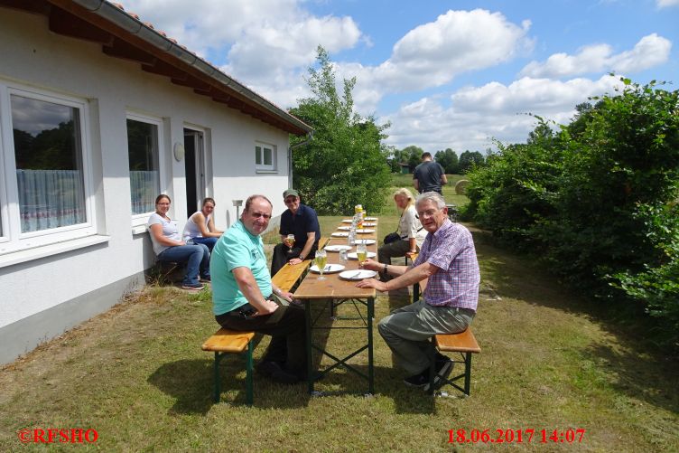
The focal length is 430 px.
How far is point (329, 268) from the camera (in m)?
3.65
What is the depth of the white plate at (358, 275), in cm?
345.3
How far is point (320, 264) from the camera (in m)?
3.52
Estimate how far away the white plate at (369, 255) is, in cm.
418.9
